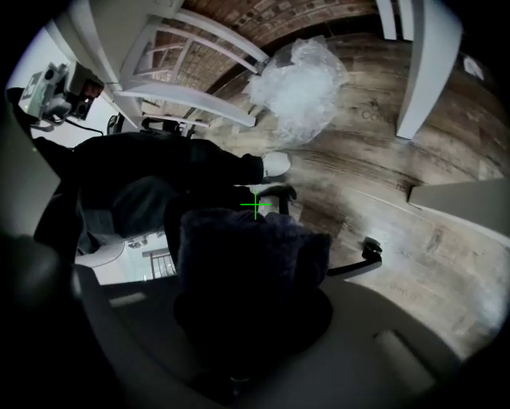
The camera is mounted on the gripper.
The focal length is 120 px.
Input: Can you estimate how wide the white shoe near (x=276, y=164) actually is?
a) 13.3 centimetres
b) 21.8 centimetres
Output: a
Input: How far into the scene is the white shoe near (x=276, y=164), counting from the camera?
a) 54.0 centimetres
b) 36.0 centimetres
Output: a
